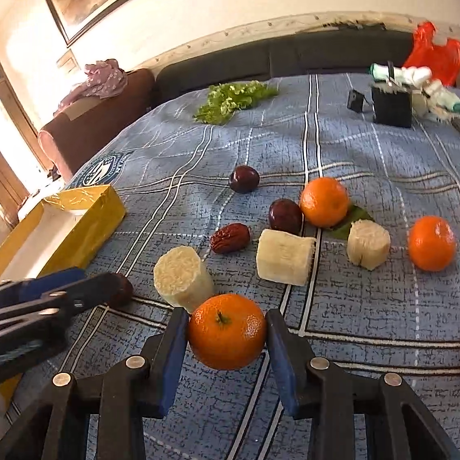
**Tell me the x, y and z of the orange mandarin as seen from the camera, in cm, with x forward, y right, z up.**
[10.2, 0.1, -3.4]

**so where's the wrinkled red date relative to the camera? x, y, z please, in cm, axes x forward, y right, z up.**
[18.2, 0.4, 0.8]

